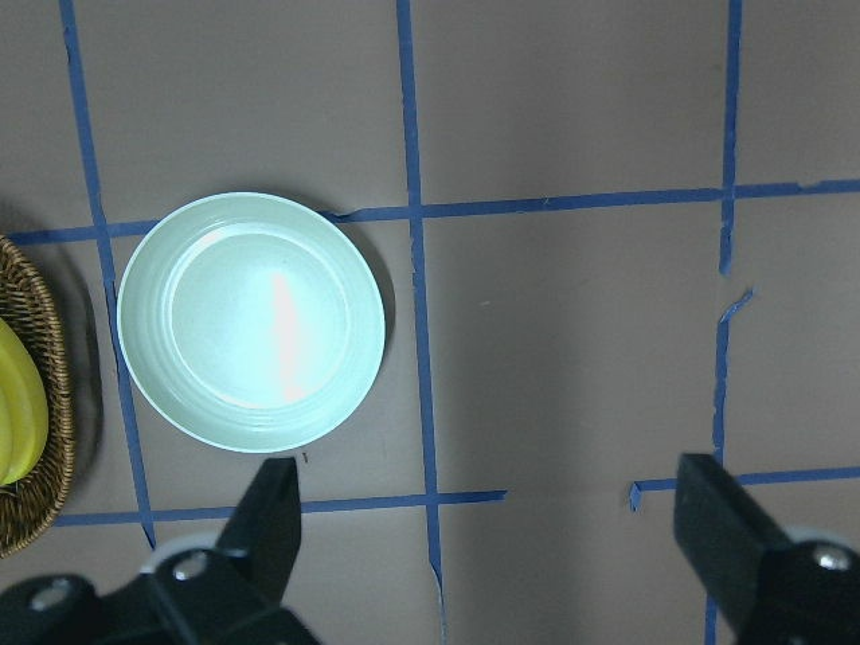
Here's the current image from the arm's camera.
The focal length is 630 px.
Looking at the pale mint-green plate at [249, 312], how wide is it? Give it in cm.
19.7 centimeters
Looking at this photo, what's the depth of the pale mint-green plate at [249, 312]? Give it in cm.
48.4 centimeters
